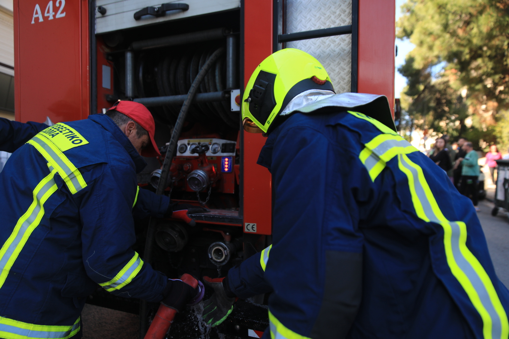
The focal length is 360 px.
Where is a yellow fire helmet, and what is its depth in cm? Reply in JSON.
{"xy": [279, 87], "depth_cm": 98.6}
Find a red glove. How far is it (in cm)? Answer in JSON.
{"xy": [183, 212], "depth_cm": 155.6}
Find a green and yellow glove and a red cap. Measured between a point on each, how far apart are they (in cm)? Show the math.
Green and yellow glove: at (217, 302), depth ~ 133.9 cm
Red cap: at (141, 121), depth ~ 135.6 cm
Difference in the image plane ~ 73.1 cm
Depth difference = 135.6 - 133.9 = 1.7 cm
Straight-line distance = sqrt(difference in the image plane**2 + depth difference**2) = sqrt(73.1**2 + 1.7**2) = 73.1 cm
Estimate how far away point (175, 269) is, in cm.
180.1
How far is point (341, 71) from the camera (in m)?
1.325
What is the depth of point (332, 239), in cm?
71.9
